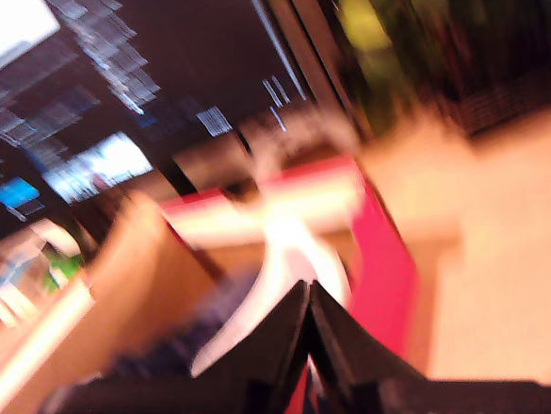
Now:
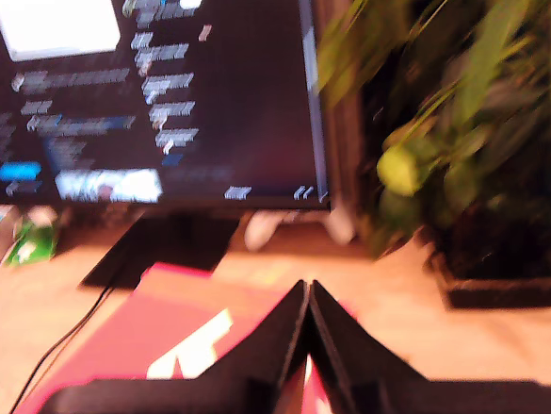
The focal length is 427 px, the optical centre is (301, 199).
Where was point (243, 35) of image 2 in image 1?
out of view
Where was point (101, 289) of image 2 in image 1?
hidden
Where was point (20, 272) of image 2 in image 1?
[63, 297]
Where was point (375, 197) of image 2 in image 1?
[361, 80]
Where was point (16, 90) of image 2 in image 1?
out of view
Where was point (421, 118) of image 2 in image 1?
out of view
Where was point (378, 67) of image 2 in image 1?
out of view
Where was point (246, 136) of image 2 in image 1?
[203, 58]
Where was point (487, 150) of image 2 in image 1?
out of view
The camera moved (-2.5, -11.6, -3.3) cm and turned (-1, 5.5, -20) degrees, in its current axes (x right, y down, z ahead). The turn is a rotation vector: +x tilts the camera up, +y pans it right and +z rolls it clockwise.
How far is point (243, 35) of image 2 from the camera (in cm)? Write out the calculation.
Match in image 1: out of view, so can't triangulate
Depth ≈ 41.5 cm
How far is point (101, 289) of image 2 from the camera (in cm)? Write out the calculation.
Match in image 1: hidden, so can't triangulate
Depth ≈ 59.4 cm
